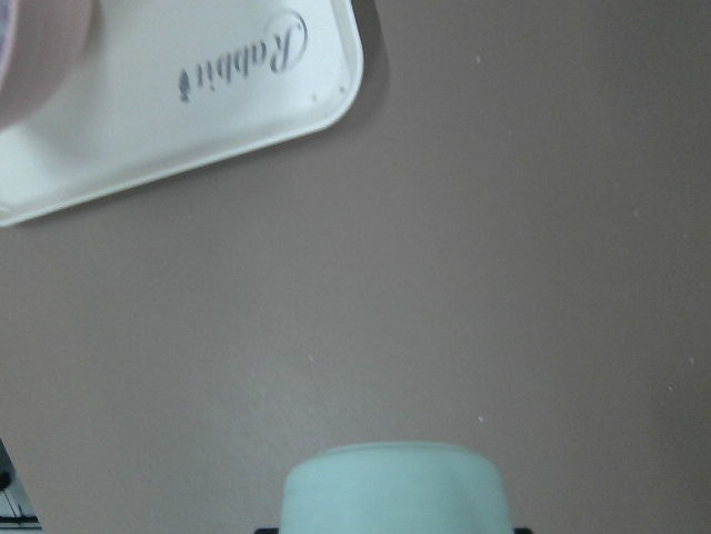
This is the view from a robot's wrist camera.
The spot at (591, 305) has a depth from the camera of 11.9 in.
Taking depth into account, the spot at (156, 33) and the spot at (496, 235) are 10.1 in apart.
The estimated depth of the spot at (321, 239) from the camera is 13.6 in.
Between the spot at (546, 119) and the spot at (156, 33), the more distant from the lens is the spot at (156, 33).
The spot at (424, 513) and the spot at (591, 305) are 8.7 in apart.
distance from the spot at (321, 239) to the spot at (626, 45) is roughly 8.2 in
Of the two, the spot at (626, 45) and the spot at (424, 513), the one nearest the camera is the spot at (424, 513).
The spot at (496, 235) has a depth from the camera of 12.3 in.
